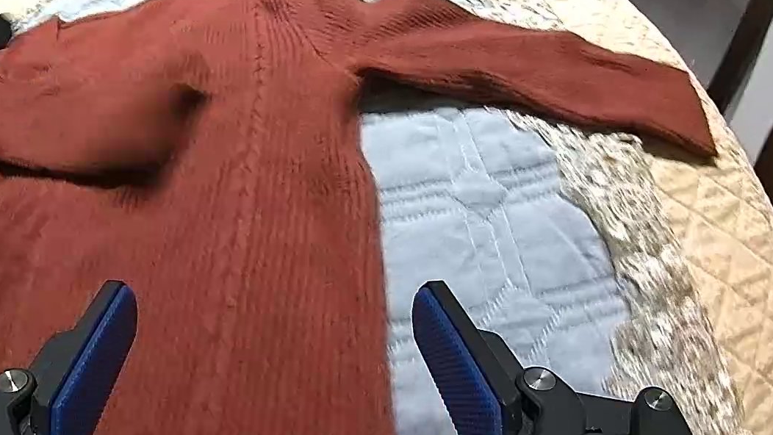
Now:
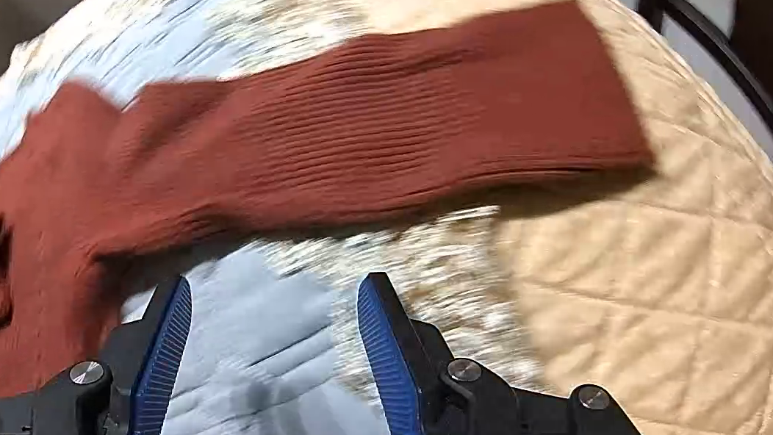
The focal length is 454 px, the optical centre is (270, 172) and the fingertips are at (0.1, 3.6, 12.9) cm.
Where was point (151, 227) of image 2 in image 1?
[419, 68]
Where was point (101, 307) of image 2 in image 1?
[349, 108]
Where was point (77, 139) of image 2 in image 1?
out of view
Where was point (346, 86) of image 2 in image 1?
[559, 51]
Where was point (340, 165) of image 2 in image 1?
[557, 86]
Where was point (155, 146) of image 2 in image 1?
[413, 25]
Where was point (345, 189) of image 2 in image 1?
[561, 98]
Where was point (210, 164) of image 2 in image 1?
[463, 52]
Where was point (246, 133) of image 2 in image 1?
[494, 46]
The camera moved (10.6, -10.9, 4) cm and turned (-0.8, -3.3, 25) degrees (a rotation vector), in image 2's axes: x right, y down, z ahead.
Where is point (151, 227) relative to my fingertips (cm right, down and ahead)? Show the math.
Match in image 1: (419, 68)
Lens distortion: small
Without the rotation = (419, 68) rotated by (0.8, 3.3, -25) degrees = (387, -1)
Disparity in x = 387 − 151 = 236 px
Pixels from centre = 387 − 270 = 117 px
Depth = (focal length × move right − pixels from centre × move ahead) / disparity = (454 × 10.6 − 117 × 4) / 236 = (4812.4 − 468) / 236 = 4344.4 / 236 = 18.4 cm
Right of the camera ≈ -5.0 cm
Down from the camera ≈ 2.3 cm
Offset = (right, down, depth) − fingertips = (-5.0, 2.3, 18.4) − (0.1, 3.6, 12.9) = (-5.1, -1.3, 5.5) cm
If I closed now, would that point be between the fingertips? no
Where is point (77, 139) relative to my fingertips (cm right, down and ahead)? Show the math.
Match in image 1: out of view, so can't triangulate
Estimated depth ≈ 24.3 cm
Right of the camera ≈ -11.1 cm
Down from the camera ≈ -1.8 cm
Offset = (right, down, depth) − fingertips = (-11.1, -1.8, 24.3) − (0.1, 3.6, 12.9) = (-11.2, -5.4, 11.4) cm
If I closed now, would that point be between the fingertips? no
